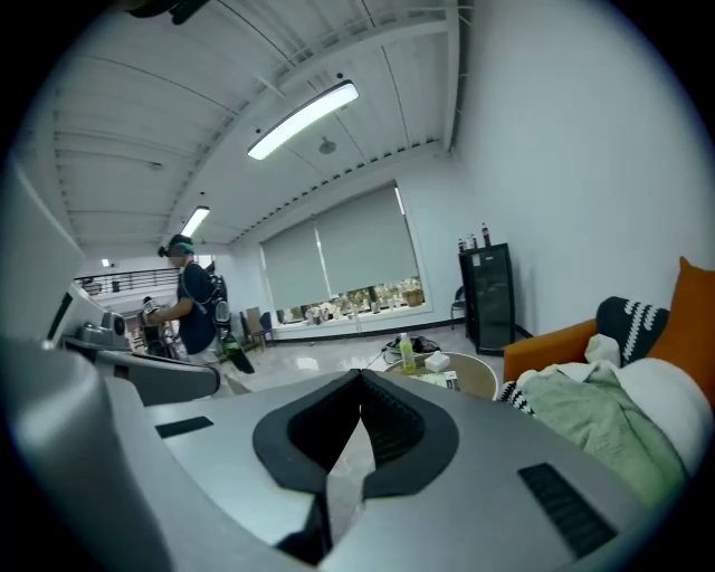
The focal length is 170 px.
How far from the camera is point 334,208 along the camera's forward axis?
3135 mm

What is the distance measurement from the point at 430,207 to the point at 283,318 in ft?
13.016

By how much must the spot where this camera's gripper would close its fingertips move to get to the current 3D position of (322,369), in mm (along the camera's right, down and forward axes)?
(-515, 1063, 2041)

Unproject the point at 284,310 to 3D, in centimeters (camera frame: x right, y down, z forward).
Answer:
(-185.1, 53.8, 387.1)

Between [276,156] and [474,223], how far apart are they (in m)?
3.009

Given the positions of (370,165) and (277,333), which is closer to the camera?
(370,165)

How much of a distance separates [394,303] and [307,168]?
106.35 inches

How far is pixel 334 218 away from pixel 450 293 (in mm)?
2504

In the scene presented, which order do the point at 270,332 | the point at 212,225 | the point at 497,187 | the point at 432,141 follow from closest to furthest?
1. the point at 497,187
2. the point at 432,141
3. the point at 212,225
4. the point at 270,332

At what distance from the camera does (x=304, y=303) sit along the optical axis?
11.789ft

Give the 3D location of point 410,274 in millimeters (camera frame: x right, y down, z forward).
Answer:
(852, -232, 2782)

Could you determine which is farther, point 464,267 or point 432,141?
point 432,141

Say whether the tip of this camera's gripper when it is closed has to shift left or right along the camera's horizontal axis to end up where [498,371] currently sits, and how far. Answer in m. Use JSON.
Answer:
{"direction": "right", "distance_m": 1.202}

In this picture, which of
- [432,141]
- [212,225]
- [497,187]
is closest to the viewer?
[497,187]

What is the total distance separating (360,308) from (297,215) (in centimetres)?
241.1

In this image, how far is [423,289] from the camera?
256.4 centimetres

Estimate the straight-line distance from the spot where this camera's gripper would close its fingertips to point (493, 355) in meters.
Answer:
1.918

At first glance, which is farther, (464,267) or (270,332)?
(270,332)

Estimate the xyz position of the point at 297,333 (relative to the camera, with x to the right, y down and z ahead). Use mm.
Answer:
(-1380, 1005, 3512)

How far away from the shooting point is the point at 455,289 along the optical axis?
2369 millimetres

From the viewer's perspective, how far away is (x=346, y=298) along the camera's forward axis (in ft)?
10.732

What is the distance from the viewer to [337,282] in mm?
3269

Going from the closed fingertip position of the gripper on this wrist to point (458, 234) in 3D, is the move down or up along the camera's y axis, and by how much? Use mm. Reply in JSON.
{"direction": "up", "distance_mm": 870}

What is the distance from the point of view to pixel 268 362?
2709 millimetres

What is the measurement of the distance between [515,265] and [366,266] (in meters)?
2.235

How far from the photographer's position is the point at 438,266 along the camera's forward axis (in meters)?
2.447

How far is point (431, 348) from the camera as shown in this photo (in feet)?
5.753
